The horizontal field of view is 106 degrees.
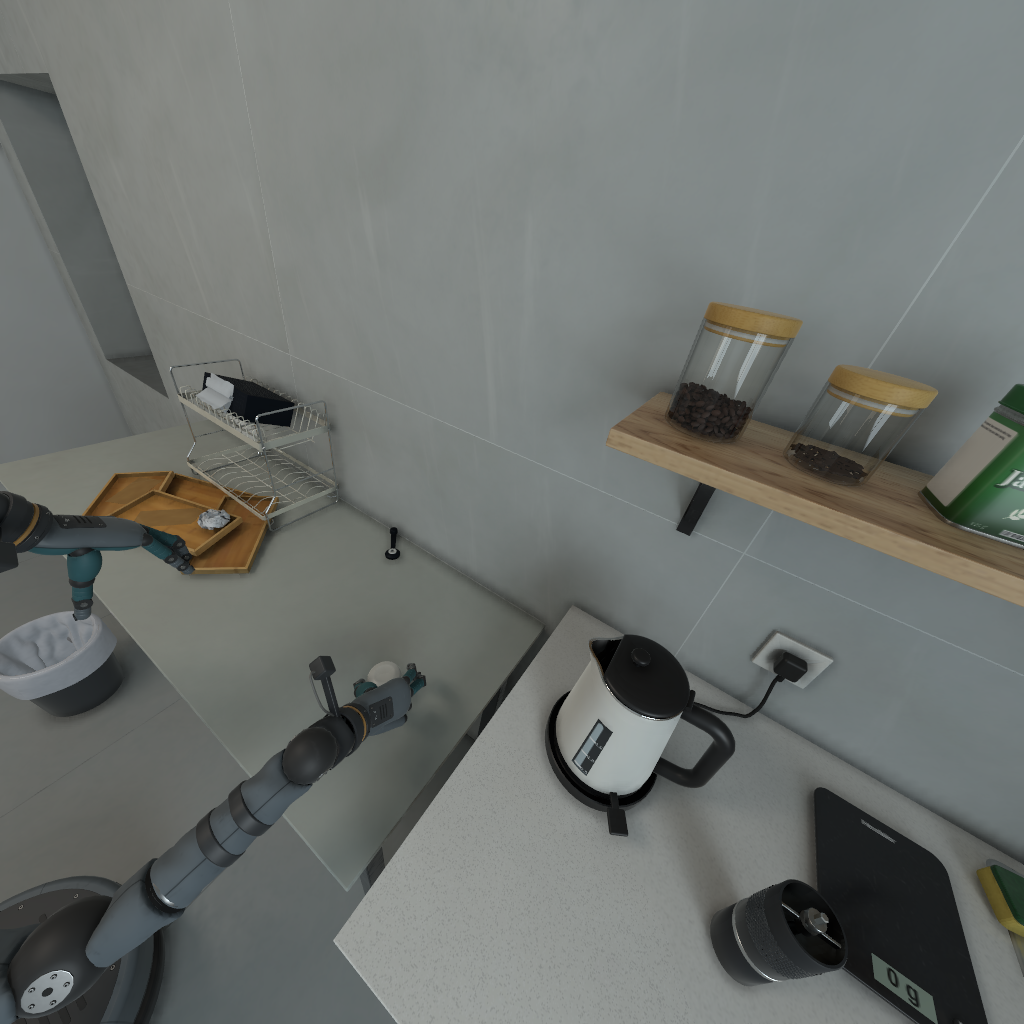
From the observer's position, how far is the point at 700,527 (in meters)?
0.639

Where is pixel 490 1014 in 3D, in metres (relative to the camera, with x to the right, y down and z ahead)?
(-0.022, 0.521, 0.396)

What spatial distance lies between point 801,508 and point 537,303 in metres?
0.493

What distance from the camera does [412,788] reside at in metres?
0.636

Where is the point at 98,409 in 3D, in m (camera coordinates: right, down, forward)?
(-2.254, -0.559, 2.083)

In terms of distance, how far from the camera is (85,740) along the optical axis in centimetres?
127.4

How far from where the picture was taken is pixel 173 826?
1.138 meters

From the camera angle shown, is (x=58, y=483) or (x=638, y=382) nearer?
(x=638, y=382)

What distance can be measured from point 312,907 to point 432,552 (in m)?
1.023

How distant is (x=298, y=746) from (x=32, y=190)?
8.415 ft

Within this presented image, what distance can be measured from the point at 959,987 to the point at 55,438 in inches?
134.98

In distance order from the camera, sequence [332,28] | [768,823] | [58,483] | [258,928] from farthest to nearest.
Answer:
[58,483], [258,928], [332,28], [768,823]

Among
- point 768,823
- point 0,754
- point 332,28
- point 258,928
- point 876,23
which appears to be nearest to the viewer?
point 876,23

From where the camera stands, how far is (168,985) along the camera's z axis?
913 mm

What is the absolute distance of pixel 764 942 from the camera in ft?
1.284

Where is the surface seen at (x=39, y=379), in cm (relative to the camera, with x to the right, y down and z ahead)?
(-230.7, -64.7, 186.6)

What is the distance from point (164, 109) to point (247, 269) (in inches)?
14.60

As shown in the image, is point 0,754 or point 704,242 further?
point 0,754

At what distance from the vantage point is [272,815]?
1.483 ft

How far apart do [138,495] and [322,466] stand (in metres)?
0.479

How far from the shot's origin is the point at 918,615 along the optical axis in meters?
0.525

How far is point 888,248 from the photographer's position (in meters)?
0.404
